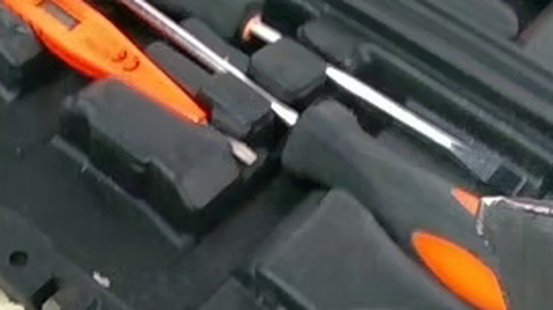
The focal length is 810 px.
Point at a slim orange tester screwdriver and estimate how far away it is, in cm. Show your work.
Pixel: (47, 17)
Opposite edges: (63, 61), (99, 14)
Apparent size = √((99 − 63)² + (61 − 14)²) = 59 px
Actual size ≈ 1.9 cm
Distance from the camera = focal length × actual size / apparent size = 810 × 1.9 / 59 = 26.1 cm
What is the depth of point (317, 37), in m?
0.250
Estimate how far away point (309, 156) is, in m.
0.225
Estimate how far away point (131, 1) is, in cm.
26.0
